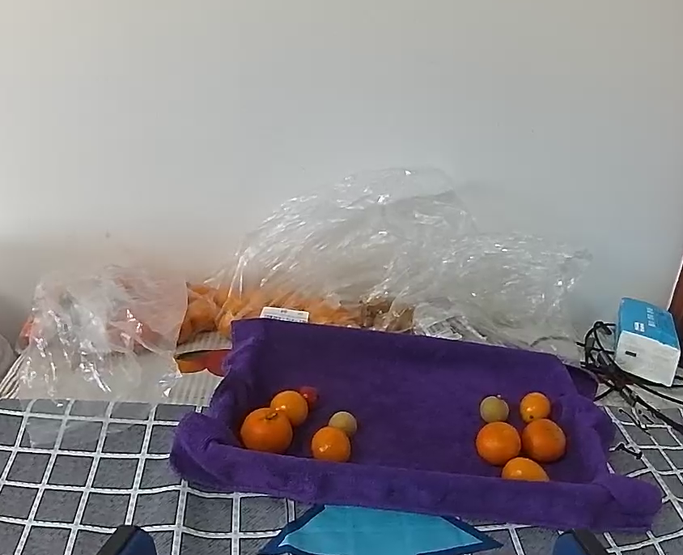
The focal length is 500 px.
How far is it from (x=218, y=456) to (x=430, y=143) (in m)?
0.449

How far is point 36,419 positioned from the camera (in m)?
0.389

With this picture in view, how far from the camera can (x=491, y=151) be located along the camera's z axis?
61.7 centimetres

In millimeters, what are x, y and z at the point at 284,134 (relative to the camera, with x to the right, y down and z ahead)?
(-69, -178, 593)

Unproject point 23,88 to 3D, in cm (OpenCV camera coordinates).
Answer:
(-41.1, -27.5, 53.0)

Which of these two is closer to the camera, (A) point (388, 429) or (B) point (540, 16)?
(A) point (388, 429)

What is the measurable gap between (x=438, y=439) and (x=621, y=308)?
40.8cm

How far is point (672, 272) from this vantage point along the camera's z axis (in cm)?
69.4

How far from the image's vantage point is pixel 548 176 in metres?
0.631

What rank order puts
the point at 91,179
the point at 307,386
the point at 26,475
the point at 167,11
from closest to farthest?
the point at 26,475 → the point at 307,386 → the point at 167,11 → the point at 91,179

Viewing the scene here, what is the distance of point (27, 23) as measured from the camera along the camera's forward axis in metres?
0.497

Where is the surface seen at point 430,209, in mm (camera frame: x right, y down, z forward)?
(109, -87, 616)

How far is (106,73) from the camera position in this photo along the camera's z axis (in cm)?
54.2

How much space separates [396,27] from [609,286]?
48.3cm

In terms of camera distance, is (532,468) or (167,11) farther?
(167,11)

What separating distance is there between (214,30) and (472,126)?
336 millimetres

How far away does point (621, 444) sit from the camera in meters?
0.426

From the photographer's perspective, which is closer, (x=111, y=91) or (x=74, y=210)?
(x=111, y=91)

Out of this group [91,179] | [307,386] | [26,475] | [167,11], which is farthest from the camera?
[91,179]

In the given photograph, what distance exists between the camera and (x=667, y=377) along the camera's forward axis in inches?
21.26

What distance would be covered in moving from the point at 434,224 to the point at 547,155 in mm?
191

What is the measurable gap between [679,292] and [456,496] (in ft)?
2.002

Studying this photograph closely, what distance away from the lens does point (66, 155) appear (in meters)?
0.572
